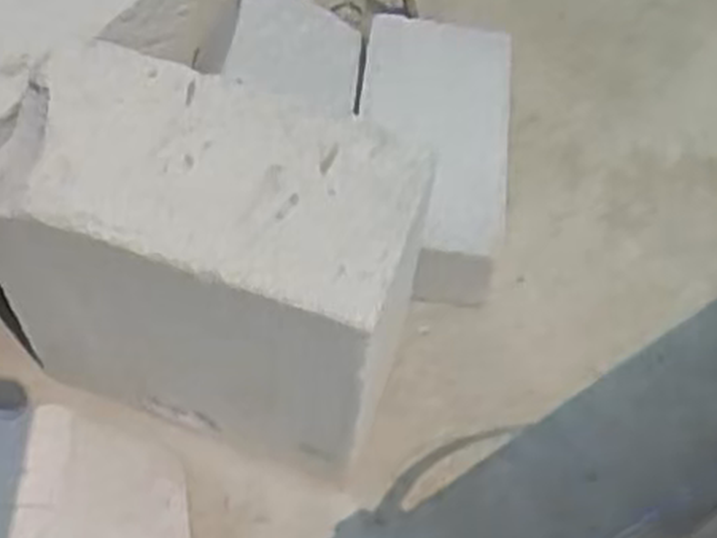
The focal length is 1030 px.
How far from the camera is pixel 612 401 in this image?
2.097 ft

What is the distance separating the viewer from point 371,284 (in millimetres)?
422

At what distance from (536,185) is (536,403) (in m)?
0.171

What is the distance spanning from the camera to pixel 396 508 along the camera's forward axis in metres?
0.599

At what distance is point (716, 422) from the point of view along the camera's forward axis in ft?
2.065

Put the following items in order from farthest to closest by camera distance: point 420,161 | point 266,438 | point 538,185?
point 538,185 → point 266,438 → point 420,161

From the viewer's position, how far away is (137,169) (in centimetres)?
44.3

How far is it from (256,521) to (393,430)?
9.7cm

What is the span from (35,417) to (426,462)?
22.7 cm

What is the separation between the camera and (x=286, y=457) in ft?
1.952

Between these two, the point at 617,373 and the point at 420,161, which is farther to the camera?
the point at 617,373

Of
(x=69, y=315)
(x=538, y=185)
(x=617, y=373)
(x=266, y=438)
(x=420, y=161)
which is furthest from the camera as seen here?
(x=538, y=185)

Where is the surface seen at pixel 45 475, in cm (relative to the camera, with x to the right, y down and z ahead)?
(-15.9, 10.4, 51.2)

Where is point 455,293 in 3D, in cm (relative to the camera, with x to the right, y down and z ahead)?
(6.1, 1.5, 66.3)

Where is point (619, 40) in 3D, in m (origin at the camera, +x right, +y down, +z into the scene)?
(0.202, -0.179, 0.813)

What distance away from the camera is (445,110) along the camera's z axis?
681 mm

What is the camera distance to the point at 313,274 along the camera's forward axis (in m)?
0.419

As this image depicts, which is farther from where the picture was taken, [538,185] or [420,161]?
[538,185]

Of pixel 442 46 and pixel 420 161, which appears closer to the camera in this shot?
pixel 420 161

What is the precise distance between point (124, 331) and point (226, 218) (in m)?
0.119

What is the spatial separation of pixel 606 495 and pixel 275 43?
35.9 centimetres

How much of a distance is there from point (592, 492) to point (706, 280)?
183 millimetres

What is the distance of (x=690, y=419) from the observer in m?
0.630
